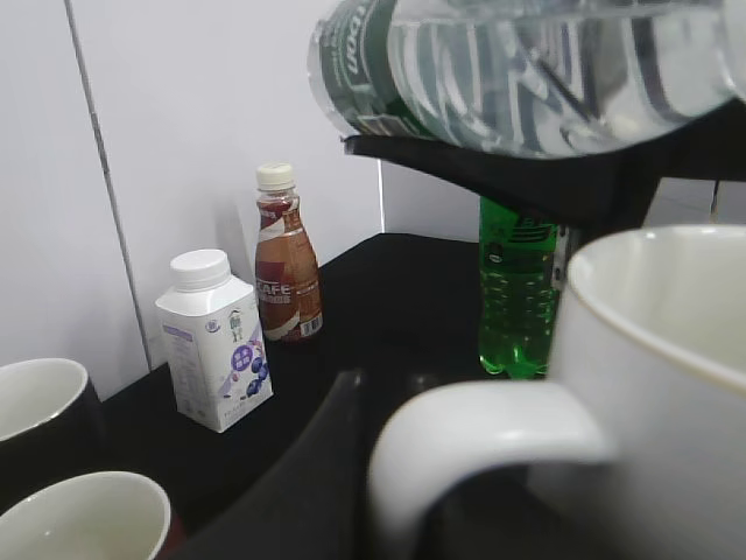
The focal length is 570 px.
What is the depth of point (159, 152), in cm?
48.2
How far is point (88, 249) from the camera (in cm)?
44.1
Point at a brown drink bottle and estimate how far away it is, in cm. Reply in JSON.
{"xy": [288, 256], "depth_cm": 50.9}
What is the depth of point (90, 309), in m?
0.45
